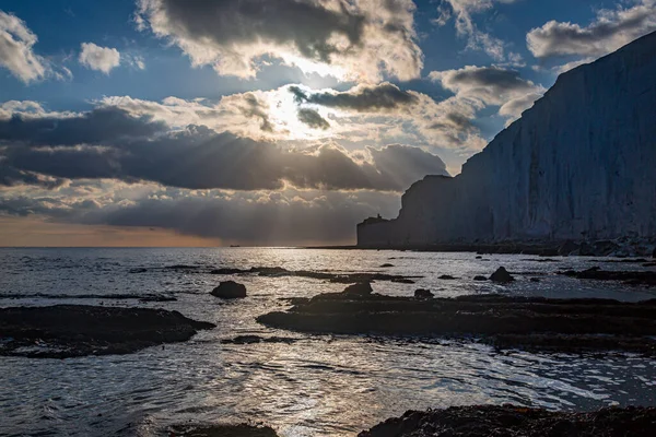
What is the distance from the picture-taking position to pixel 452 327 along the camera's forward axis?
1858 cm

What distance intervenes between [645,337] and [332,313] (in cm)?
1167

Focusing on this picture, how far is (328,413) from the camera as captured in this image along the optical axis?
8.86 meters

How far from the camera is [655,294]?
31531 millimetres

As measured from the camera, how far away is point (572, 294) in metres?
31.2

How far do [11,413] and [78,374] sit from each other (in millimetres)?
2885

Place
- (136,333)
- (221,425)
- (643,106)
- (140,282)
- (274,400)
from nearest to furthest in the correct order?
1. (221,425)
2. (274,400)
3. (136,333)
4. (140,282)
5. (643,106)

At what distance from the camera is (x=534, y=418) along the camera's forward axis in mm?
6215

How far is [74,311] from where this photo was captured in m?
18.8

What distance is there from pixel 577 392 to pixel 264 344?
30.1ft

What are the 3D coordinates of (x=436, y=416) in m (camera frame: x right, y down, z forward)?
(1.48, 2.69, 6.55)

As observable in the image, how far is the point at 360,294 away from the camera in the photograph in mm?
27953

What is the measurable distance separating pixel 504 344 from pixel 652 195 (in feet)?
239

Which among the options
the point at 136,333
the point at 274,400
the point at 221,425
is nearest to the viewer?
the point at 221,425

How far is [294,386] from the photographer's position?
10.7m

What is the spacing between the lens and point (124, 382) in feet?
36.2

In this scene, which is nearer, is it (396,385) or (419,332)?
(396,385)

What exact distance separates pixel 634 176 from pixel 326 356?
80032 millimetres

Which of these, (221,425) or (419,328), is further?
(419,328)

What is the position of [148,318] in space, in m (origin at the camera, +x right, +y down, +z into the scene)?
(-6.96, 3.87, 18.70)

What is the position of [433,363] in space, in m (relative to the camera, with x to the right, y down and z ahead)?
(2.86, 3.93, 13.10)

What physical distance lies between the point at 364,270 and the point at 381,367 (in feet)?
178
